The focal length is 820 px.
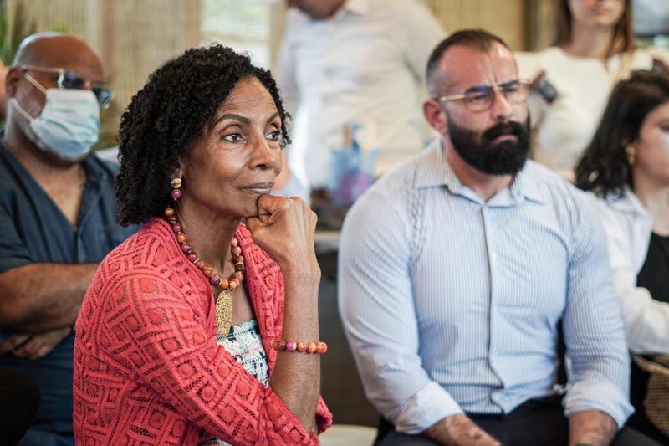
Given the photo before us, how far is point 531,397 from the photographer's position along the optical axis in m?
2.41

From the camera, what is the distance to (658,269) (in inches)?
108

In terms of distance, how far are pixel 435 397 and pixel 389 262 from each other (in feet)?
1.33

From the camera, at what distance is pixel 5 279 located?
2.17 m

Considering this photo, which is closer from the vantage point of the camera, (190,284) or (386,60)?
(190,284)

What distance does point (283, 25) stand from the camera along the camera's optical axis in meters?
5.52

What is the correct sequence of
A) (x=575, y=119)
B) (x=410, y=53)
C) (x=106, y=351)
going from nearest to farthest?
1. (x=106, y=351)
2. (x=575, y=119)
3. (x=410, y=53)

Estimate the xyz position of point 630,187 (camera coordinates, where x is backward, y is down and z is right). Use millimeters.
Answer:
(-2873, -122, 1033)

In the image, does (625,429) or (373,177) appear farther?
(373,177)

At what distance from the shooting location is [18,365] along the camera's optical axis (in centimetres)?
221

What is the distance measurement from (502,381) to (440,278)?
34 centimetres

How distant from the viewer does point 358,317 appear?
2418 mm

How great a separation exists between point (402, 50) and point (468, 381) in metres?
2.17

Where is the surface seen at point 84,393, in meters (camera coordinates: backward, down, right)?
(-1.53, 0.32, -0.46)

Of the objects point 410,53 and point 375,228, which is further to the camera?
point 410,53

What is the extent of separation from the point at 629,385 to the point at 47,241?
69.4 inches

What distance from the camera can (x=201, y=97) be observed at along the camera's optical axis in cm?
159

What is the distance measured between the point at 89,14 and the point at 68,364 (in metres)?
3.25

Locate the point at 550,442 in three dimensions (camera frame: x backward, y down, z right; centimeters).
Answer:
(-234, 62, 61)

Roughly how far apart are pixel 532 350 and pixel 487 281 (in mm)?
249

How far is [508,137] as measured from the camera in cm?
242

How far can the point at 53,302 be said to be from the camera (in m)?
2.17

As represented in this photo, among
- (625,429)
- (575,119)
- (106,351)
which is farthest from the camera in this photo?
(575,119)
